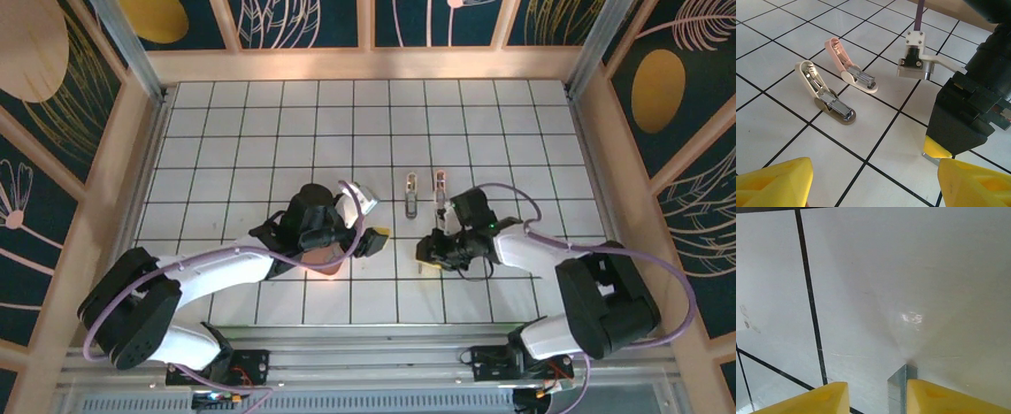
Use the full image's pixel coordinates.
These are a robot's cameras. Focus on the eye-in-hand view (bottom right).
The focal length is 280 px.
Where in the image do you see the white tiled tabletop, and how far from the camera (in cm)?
[942, 261], 8.5 cm

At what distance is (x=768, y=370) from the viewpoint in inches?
7.54

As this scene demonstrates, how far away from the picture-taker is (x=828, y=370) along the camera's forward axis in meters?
0.146

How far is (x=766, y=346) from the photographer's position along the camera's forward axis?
7.12 inches

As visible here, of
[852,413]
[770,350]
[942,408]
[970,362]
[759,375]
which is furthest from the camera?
[759,375]

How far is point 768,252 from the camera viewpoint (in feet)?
0.467

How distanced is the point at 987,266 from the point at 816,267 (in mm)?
73

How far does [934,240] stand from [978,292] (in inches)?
0.80

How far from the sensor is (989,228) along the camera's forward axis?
0.074 metres

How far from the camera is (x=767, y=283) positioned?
153 mm

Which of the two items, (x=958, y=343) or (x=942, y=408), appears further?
(x=958, y=343)

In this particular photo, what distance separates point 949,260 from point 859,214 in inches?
1.45

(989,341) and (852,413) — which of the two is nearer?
(989,341)

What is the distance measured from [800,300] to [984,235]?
0.308 ft

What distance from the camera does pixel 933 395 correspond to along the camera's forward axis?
7.9 cm

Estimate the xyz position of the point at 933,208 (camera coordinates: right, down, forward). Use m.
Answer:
(0.018, -0.030, 0.081)

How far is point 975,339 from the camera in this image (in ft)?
0.290

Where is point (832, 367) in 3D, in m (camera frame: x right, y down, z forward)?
(-0.020, 0.028, 0.142)
